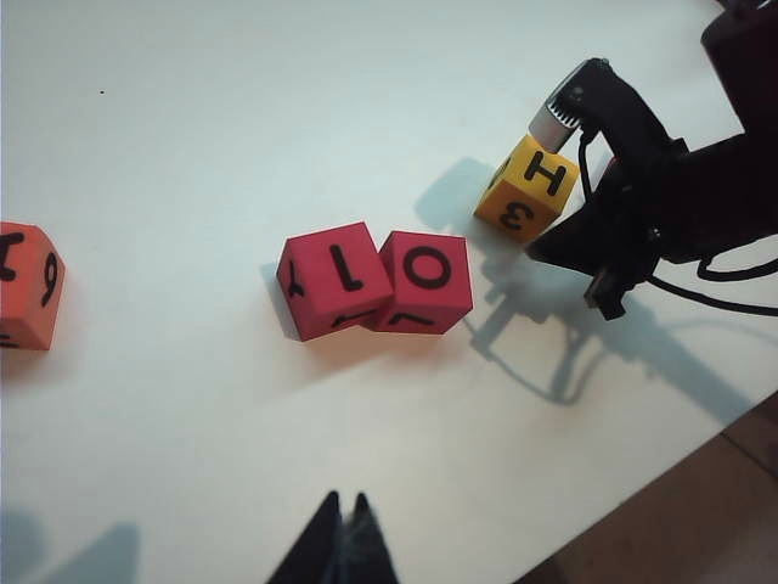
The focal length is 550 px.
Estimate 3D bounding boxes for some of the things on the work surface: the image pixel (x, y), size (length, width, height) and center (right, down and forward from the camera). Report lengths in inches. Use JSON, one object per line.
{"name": "red letter cube", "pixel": [331, 280], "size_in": [2.1, 2.1, 2.0], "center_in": [-1.5, -0.1, 13.5]}
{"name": "red letter cube", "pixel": [429, 276], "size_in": [2.1, 2.0, 2.0], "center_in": [0.7, -0.1, 14.2]}

